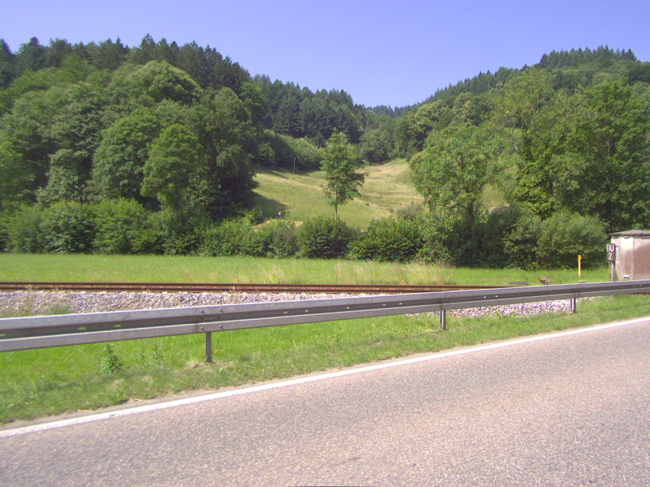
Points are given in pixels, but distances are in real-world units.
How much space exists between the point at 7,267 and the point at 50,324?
13620 millimetres

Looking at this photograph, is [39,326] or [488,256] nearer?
[39,326]

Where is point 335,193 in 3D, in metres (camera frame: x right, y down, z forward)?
(1.10, -4.69, 39.02)

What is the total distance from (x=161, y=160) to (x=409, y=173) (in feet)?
84.8

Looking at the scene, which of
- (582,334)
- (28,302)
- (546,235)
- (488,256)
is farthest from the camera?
(488,256)

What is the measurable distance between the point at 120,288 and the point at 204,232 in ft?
104

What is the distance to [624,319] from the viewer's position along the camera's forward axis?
26.1 ft

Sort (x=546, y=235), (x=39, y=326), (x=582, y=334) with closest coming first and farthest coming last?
(x=582, y=334), (x=39, y=326), (x=546, y=235)

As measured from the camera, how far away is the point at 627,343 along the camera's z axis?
240 inches

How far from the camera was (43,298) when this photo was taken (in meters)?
11.5

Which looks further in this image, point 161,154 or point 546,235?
point 161,154

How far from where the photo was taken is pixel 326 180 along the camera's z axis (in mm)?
38855

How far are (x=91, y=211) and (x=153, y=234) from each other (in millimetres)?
8921

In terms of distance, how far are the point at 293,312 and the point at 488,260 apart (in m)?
33.2

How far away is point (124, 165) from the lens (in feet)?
241

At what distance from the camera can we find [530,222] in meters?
32.8

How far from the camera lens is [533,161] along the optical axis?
1578 inches

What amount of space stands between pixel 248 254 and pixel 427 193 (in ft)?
53.1

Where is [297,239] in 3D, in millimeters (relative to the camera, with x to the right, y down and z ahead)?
(-2882, -383, 42648)

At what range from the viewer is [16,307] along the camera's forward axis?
1115cm

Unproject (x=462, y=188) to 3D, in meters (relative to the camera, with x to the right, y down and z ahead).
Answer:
(12.34, -4.74, 35.52)

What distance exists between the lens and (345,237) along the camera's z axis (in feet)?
133

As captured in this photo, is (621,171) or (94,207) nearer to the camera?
(621,171)
